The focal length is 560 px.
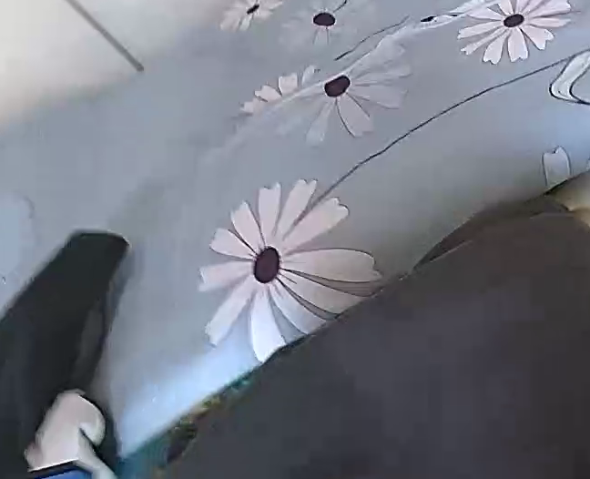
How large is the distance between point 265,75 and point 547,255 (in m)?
0.76

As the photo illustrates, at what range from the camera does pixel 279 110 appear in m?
0.73

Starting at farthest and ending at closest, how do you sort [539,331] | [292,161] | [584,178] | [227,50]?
[227,50]
[292,161]
[584,178]
[539,331]

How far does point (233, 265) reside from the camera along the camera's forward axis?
0.57 meters

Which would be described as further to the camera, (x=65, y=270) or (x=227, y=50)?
(x=227, y=50)

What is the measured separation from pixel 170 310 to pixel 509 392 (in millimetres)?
503

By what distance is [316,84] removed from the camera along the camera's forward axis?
718 millimetres

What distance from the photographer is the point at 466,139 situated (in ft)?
1.58

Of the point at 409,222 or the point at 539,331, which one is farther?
the point at 409,222

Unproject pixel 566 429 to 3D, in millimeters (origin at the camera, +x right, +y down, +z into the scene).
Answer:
(72, 48, 130)

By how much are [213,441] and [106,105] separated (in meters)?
1.34

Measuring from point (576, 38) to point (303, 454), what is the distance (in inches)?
19.52

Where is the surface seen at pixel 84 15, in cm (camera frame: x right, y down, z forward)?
(-60.8, -67.3, 144.0)

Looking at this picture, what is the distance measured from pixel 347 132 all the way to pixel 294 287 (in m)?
0.20

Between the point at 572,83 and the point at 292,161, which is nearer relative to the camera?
the point at 572,83

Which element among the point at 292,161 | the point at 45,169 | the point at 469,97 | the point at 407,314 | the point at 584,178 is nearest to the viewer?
the point at 407,314

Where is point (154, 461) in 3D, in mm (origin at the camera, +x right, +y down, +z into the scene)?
(-157, 225, 552)

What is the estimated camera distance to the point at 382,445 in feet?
0.52

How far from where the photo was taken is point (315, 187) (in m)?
0.57

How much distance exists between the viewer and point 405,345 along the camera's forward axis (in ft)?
0.58

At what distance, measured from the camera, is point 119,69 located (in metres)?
1.56

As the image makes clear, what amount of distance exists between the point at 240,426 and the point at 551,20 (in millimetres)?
540

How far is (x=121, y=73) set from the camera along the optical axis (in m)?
1.57
